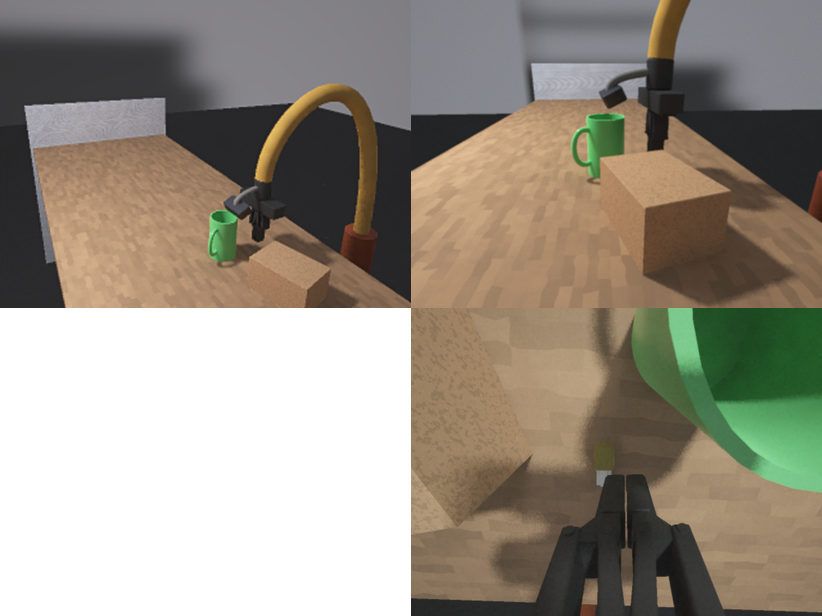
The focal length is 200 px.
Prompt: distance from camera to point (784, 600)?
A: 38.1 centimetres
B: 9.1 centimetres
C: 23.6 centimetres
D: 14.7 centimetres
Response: C

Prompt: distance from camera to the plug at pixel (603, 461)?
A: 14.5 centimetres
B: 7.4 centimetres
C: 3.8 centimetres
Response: A

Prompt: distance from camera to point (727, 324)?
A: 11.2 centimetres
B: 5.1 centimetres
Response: A

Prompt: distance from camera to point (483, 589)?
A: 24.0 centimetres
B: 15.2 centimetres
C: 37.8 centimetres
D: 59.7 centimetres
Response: A

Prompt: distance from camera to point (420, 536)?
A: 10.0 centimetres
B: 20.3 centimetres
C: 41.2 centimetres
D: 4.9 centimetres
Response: B

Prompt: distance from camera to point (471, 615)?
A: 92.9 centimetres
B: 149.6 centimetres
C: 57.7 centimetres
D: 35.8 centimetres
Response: B

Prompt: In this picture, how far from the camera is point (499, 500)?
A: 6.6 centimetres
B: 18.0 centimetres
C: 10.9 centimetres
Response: B

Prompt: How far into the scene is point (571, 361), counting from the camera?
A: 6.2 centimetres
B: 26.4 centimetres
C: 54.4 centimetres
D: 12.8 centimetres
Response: D

